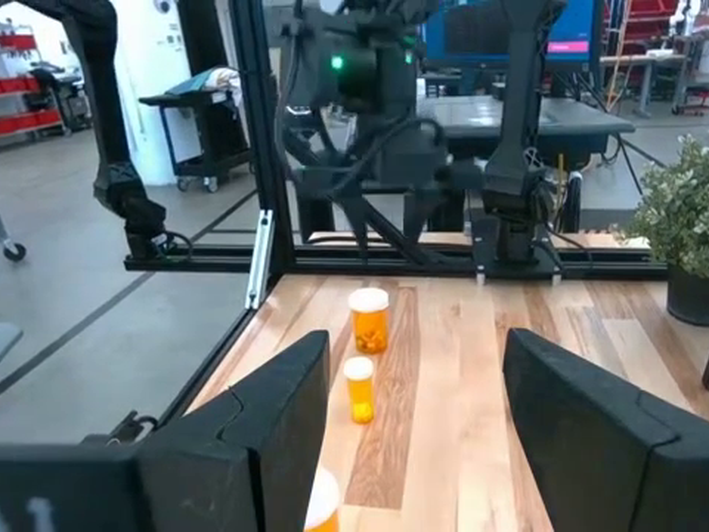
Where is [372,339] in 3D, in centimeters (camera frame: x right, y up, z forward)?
(2.2, -8.5, 55.3)

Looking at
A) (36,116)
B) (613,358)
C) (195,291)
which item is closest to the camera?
(613,358)

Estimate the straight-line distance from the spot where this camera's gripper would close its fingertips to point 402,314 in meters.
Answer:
0.532

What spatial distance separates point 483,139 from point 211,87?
123.06 inches

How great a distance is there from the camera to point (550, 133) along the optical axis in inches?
38.61

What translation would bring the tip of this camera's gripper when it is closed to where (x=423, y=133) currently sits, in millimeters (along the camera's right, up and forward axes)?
(48, 139, 323)

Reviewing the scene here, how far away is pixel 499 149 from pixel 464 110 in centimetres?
67.6

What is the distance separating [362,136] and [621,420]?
412 mm

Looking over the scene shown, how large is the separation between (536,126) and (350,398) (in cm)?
43.4

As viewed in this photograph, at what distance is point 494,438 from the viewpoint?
1.403 ft

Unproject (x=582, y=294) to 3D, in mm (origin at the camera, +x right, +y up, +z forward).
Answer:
(314, -40, 645)

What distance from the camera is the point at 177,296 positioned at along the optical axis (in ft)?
8.308

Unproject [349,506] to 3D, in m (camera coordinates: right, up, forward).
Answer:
(-0.004, -0.190, 0.377)

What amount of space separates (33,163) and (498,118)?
5.729 meters

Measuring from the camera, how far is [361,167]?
1.472ft

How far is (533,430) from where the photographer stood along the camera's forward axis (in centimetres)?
8.7

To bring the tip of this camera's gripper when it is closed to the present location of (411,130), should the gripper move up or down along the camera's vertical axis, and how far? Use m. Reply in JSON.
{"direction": "up", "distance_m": 0.141}

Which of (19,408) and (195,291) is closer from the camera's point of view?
(19,408)

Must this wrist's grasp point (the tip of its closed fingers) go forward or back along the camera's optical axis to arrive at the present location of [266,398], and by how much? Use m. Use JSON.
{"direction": "back", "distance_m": 0.036}

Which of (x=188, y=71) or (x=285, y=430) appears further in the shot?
(x=188, y=71)

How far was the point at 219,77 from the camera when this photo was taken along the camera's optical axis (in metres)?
3.668

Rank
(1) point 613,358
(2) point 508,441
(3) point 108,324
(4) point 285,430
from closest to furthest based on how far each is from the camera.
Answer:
(4) point 285,430 < (2) point 508,441 < (1) point 613,358 < (3) point 108,324

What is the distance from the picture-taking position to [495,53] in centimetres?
113.5

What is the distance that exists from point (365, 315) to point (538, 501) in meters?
0.253

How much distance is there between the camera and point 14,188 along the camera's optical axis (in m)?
4.618

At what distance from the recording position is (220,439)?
6.1 centimetres
